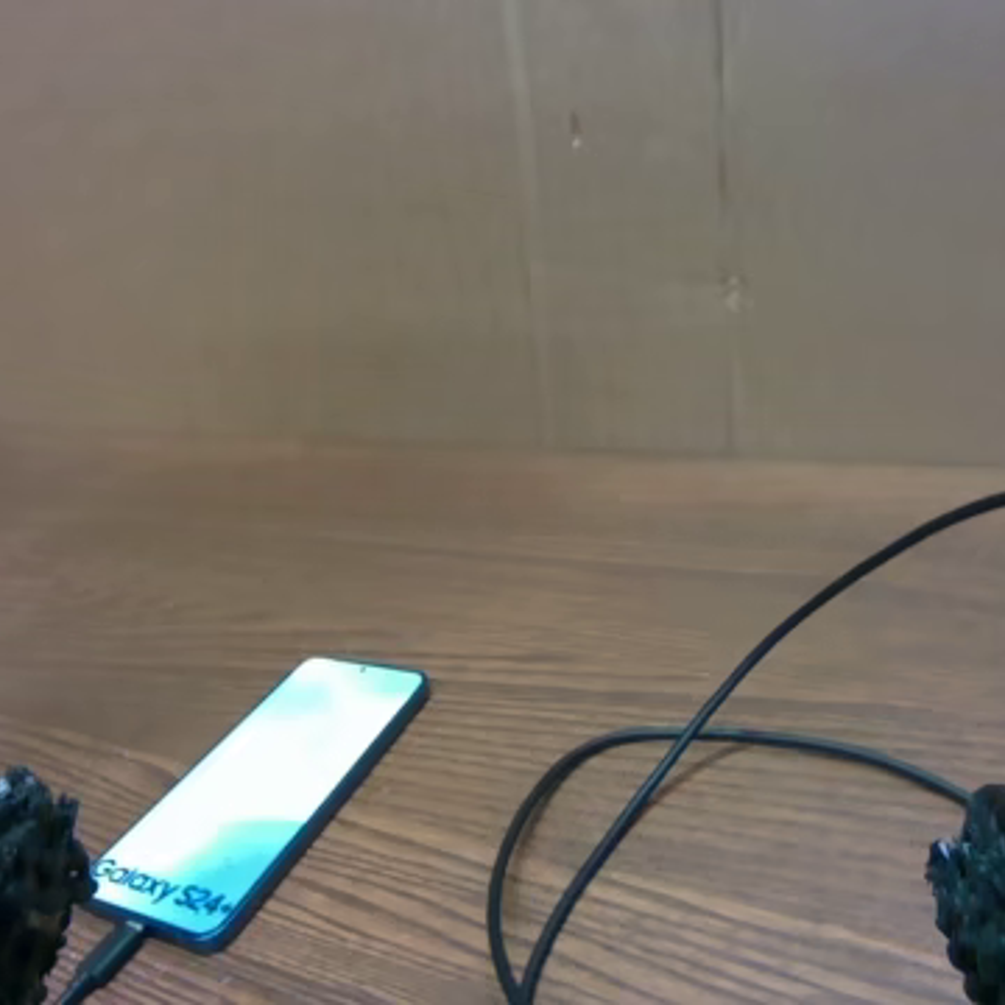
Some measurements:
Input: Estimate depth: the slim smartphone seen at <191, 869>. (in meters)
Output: It's roughly 0.342 m from the lens.
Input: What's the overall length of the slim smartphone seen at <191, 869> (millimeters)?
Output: It's 154 mm long.
